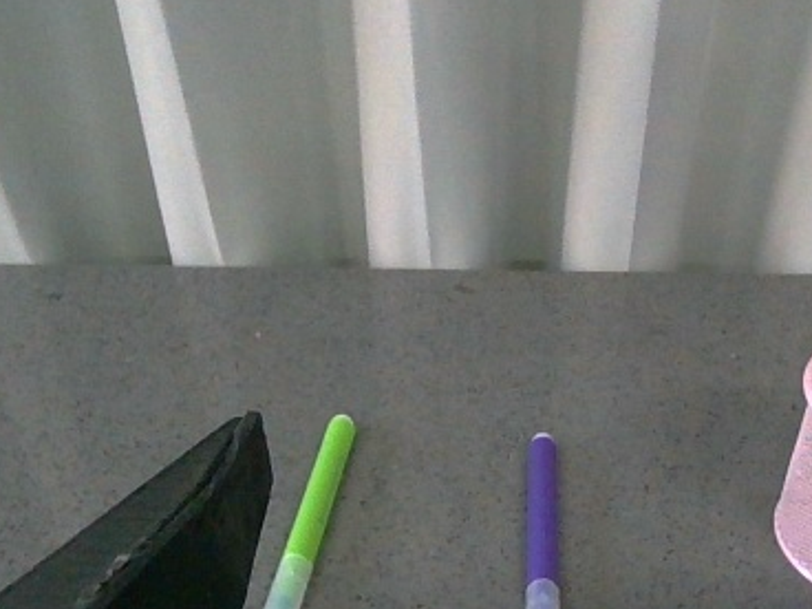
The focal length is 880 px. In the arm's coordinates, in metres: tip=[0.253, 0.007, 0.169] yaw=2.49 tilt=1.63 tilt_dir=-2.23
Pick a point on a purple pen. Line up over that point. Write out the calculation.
Purple pen: pixel (543, 554)
Where the gripper would land: below the picture
Offset right in the picture ≈ 0.003 m
Offset up in the picture ≈ 0.235 m
Picture right, in the arm's axes = (cos(yaw), sin(yaw)) = (cos(2.49), sin(2.49)) = (-0.795, 0.606)
Picture up, in the arm's axes = (-sin(yaw), cos(yaw)) = (-0.606, -0.795)
Move = offset right · picture right + offset up · picture up = 0.003 · (-0.795, 0.606) + 0.235 · (-0.606, -0.795) = (-0.145, -0.185) m
Target = tip + move = (0.253, 0.007) + (-0.145, -0.185) = (0.108, -0.178) m
Length of the move = √((-0.145)² + (-0.185)²) = 0.235 m
Lined up already (within 0.02 m)? 0.235 ≥ 0.02, so no
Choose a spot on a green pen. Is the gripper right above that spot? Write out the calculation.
Green pen: pixel (294, 574)
Where the gripper would land: below the picture
Offset right in the picture ≈ -0.111 m
Offset up in the picture ≈ 0.218 m
Picture right, in the arm's axes = (cos(yaw), sin(yaw)) = (cos(2.49), sin(2.49)) = (-0.795, 0.606)
Picture up, in the arm's axes = (-sin(yaw), cos(yaw)) = (-0.606, -0.795)
Move = offset right · picture right + offset up · picture up = -0.111 · (-0.795, 0.606) + 0.218 · (-0.606, -0.795) = (-0.044, -0.241) m
Target = tip + move = (0.253, 0.007) + (-0.044, -0.241) = (0.209, -0.234) m
Length of the move = √((-0.044)² + (-0.241)²) = 0.245 m
Lined up (within 0.02 m)? 0.245 ≥ 0.02, so no
